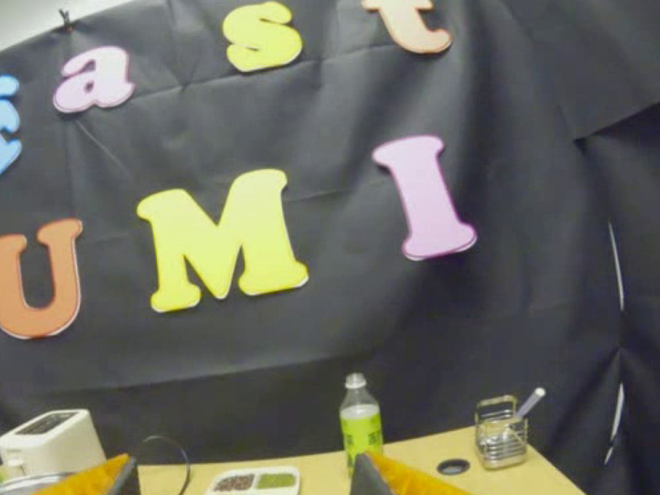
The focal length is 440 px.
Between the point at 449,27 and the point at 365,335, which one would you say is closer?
the point at 365,335

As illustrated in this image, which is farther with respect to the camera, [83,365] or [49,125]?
[49,125]

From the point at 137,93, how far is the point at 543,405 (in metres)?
1.329

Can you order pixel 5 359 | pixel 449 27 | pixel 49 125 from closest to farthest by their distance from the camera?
1. pixel 5 359
2. pixel 49 125
3. pixel 449 27

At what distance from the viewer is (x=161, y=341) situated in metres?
0.865

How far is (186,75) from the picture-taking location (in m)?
1.012

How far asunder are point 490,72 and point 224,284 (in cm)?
92.8

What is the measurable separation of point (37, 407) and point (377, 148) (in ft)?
3.506

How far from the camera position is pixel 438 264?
919 millimetres

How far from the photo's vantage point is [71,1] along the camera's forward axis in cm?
109.9

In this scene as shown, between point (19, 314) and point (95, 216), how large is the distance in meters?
0.330

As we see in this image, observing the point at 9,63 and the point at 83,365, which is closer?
the point at 83,365

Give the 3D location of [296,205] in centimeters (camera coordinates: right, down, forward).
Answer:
(-7.4, -10.8, 96.1)

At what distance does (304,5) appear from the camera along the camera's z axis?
107.9cm

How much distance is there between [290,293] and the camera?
915 mm

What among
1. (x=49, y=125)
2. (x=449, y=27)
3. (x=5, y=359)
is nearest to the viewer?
(x=5, y=359)

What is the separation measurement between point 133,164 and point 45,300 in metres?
0.432

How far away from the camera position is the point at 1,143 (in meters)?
0.867

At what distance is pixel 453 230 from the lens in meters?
0.928

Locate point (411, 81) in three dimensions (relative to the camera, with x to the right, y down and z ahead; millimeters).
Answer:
(229, -483, 1021)

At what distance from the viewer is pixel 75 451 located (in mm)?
599

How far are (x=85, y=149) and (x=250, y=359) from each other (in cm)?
71.8

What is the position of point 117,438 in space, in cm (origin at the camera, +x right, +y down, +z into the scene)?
(-47.6, 49.9, 80.4)
